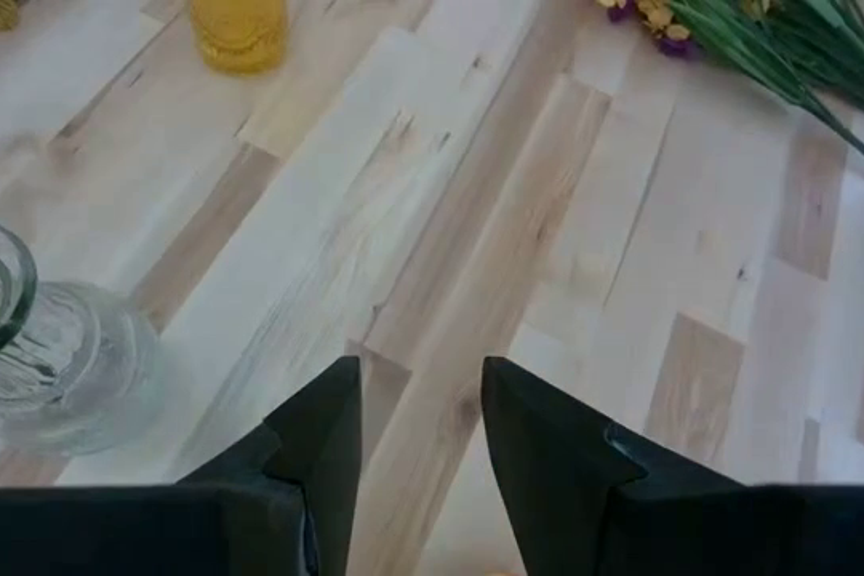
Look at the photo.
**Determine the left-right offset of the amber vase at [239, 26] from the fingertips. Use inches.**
3.8in left

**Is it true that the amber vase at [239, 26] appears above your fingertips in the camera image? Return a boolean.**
true

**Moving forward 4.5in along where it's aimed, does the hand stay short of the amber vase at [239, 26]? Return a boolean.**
true

